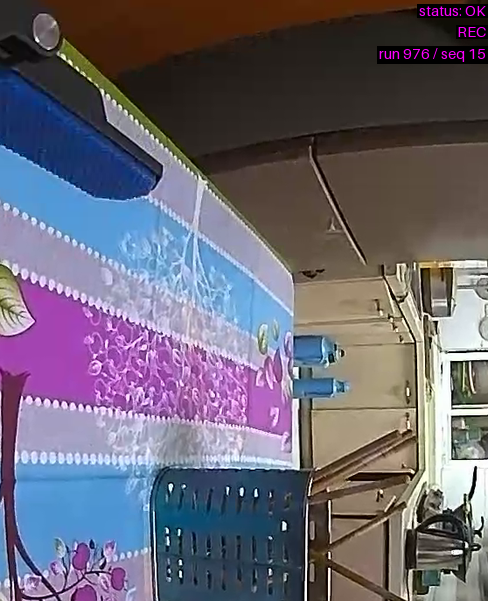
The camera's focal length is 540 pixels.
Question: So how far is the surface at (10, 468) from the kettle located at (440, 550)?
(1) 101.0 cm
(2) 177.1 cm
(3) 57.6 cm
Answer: (2)

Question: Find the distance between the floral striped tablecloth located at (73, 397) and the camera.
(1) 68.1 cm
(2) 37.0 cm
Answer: (2)

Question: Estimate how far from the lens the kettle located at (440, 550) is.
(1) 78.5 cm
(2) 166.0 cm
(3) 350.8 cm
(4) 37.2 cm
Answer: (2)

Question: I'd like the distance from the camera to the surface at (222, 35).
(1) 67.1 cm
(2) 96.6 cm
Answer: (2)

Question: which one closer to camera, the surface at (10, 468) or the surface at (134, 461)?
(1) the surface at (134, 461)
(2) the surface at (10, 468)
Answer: (2)

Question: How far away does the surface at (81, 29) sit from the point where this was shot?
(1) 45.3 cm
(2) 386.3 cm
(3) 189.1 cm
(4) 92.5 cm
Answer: (4)

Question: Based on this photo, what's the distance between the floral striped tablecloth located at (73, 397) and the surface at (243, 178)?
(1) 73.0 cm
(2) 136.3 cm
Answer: (1)

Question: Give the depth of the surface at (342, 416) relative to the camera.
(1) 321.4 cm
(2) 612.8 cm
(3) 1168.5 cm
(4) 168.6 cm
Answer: (1)

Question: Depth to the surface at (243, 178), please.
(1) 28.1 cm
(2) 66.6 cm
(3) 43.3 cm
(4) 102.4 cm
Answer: (4)

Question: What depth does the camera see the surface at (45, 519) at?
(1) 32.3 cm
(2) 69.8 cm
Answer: (1)

